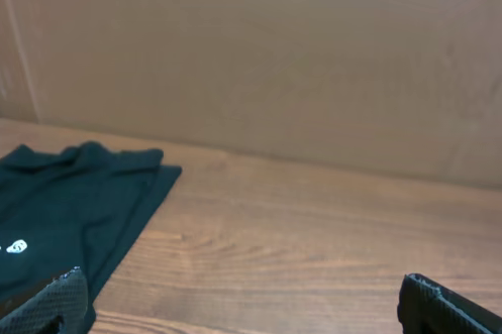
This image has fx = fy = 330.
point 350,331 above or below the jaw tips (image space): below
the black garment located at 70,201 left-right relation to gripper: left
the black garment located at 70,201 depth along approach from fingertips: 303 mm
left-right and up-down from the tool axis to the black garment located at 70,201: left by 235 mm, then down by 157 mm
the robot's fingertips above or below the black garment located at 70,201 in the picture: below
